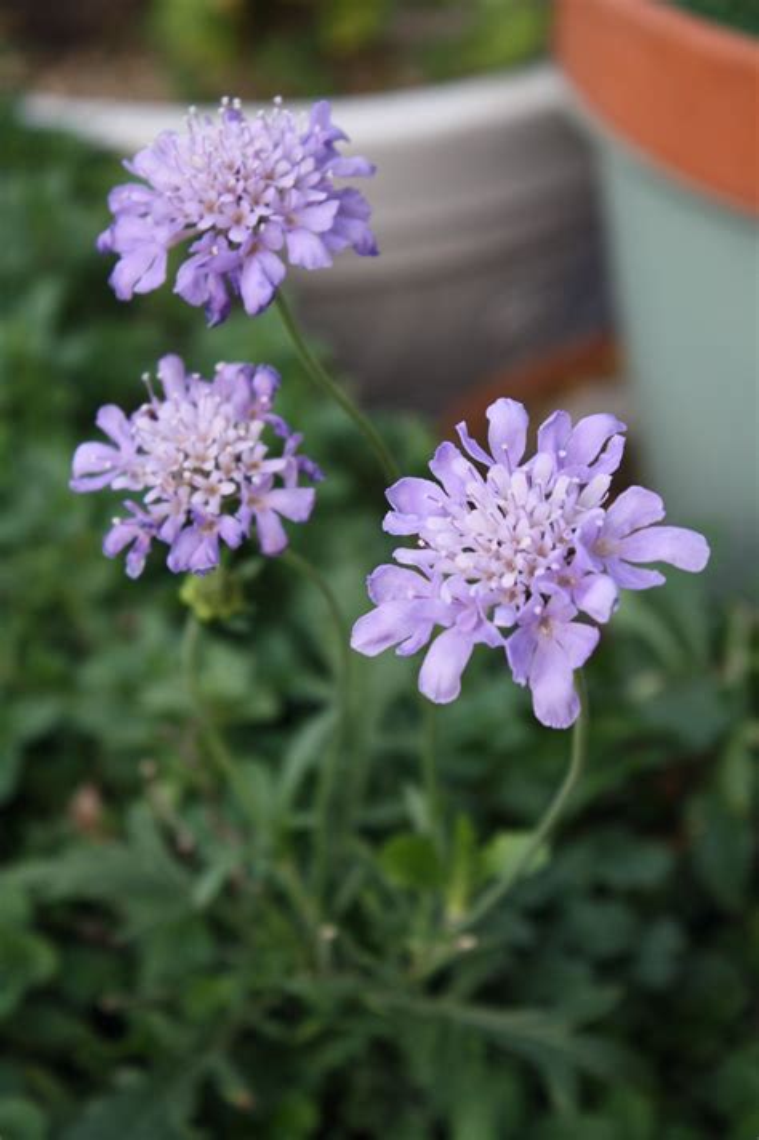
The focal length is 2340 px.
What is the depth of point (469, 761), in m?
0.524
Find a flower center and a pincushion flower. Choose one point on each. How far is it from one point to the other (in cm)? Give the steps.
Flower center: pixel (506, 533), depth ≈ 34.5 cm
Pincushion flower: pixel (518, 556), depth ≈ 34.3 cm
Gap across the image ≈ 0.4 cm
Depth gap = 34.5 − 34.3 = 0.2 cm
Distance = √(gap across the image² + depth gap²) = √(0.4² + 0.2²) = 0.4 cm
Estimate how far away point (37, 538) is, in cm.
56.4
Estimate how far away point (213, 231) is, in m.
0.372
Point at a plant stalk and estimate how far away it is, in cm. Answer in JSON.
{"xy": [546, 818], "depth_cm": 39.0}
